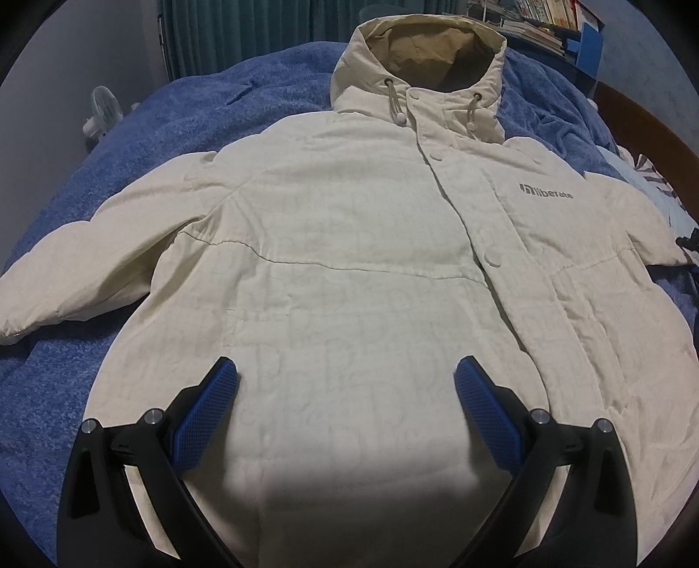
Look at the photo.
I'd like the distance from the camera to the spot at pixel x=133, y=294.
14.8 centimetres
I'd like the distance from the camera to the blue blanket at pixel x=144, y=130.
39.2 centimetres
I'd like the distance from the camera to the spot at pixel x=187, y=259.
15.5 centimetres
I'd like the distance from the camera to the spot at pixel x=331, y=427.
10.1 centimetres
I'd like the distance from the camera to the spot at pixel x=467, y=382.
10.1 centimetres
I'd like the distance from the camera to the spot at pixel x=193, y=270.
15.4 centimetres
